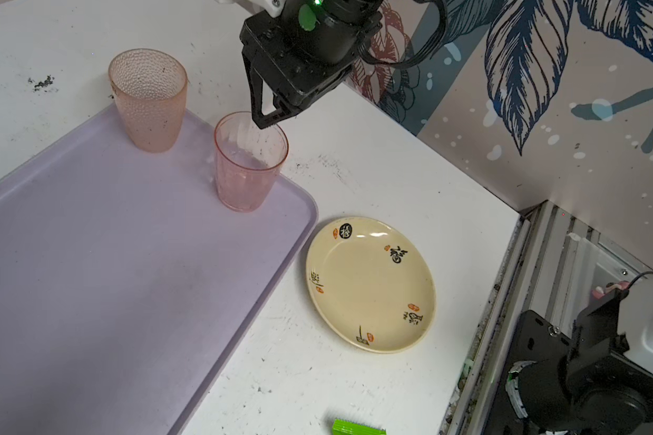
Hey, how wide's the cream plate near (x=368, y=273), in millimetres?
~151mm.
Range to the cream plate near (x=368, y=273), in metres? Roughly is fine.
~0.41m.
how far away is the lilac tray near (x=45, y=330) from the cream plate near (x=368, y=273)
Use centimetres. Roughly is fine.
~32cm.
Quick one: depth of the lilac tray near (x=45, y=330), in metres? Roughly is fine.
~0.30m.
